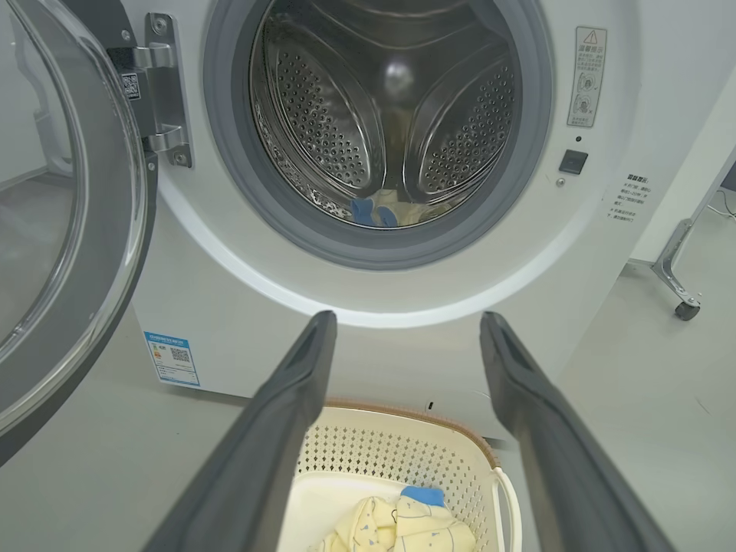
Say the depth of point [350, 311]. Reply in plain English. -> Point [350, 311] sits 51.1 centimetres from the camera.
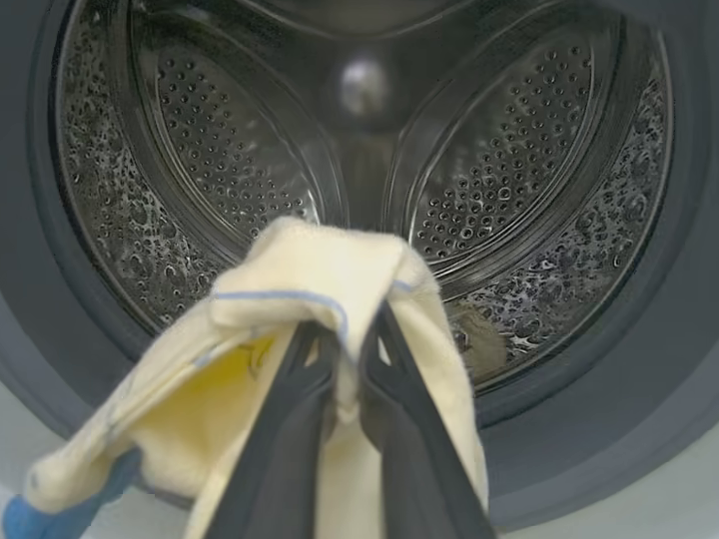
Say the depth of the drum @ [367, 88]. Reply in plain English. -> The drum @ [367, 88] sits 46.9 centimetres from the camera.
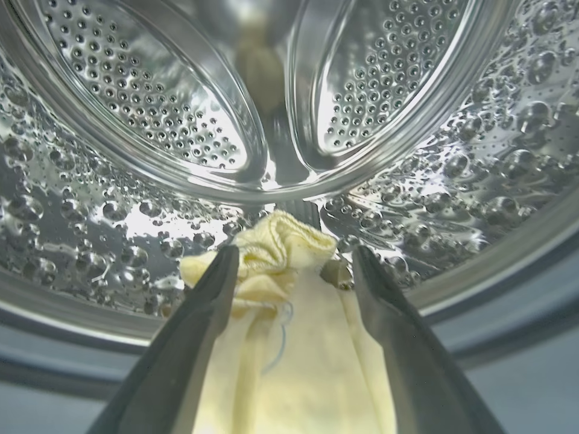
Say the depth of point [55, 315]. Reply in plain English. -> Point [55, 315] sits 16.3 centimetres from the camera.
